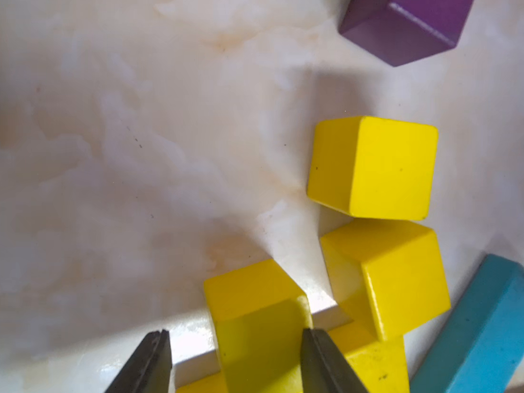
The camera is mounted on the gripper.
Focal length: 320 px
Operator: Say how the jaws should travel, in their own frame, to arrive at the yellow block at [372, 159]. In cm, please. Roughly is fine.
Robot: 4 to the right, 5 up and 3 forward
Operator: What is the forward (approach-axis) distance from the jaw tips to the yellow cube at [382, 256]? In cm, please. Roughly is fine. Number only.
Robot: 2
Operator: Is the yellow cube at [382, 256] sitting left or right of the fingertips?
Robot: right
